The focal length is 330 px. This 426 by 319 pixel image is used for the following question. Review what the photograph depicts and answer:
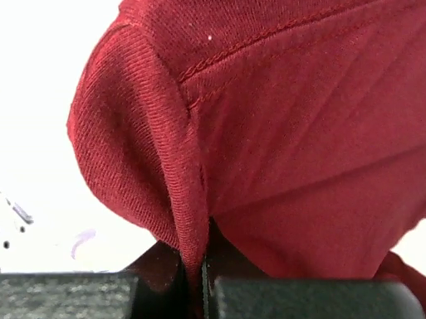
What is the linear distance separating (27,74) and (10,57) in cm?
3.0

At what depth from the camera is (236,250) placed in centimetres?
9.5

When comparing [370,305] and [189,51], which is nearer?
[370,305]

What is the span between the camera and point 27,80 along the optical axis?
466 mm

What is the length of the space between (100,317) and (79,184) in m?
0.619

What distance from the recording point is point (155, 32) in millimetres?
73

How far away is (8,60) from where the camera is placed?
449 mm

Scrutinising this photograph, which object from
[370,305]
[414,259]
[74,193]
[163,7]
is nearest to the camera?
[370,305]

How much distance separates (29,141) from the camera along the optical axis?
1.702 feet

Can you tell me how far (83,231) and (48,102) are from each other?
24.6 centimetres

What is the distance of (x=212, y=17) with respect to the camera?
3.19 inches

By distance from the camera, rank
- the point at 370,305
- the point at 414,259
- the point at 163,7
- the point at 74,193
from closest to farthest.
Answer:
the point at 370,305
the point at 163,7
the point at 414,259
the point at 74,193

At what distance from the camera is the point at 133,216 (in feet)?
0.304

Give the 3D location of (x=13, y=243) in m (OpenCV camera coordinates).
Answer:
(-0.144, 0.060, 0.223)

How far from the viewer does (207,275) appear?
0.076 m

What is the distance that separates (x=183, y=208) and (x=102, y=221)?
569 millimetres

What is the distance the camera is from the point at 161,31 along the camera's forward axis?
0.074m

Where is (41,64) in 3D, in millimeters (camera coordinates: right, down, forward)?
(-243, -135, 454)

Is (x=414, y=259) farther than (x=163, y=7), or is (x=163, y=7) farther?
(x=414, y=259)

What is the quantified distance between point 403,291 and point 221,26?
7.1 centimetres

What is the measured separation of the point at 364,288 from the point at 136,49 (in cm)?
6.4

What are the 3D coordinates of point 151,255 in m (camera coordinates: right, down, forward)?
(-0.017, 0.027, 0.089)

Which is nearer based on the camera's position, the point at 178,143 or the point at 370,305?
the point at 370,305
